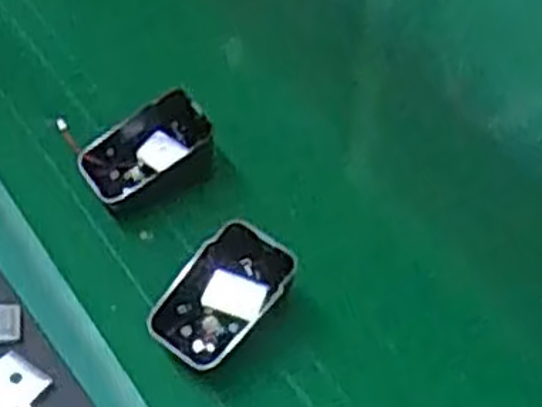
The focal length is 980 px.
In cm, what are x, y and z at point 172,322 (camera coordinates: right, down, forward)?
(-4.6, 5.6, 45.9)

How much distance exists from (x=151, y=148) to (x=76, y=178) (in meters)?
0.044

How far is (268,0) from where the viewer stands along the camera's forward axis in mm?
1172

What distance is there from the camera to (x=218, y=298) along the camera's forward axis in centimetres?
46.5

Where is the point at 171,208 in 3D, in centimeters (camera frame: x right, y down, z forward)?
(-5.3, 0.3, 52.0)

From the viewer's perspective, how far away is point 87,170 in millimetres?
533

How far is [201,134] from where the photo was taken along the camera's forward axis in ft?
1.690

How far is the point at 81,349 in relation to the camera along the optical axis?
454mm

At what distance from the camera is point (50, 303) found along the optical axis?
472 mm

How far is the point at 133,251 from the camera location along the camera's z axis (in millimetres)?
521

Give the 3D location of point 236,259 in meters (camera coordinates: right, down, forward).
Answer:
(-0.016, 0.027, 0.471)

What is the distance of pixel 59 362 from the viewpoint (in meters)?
0.447

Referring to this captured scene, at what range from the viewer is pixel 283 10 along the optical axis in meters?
1.150
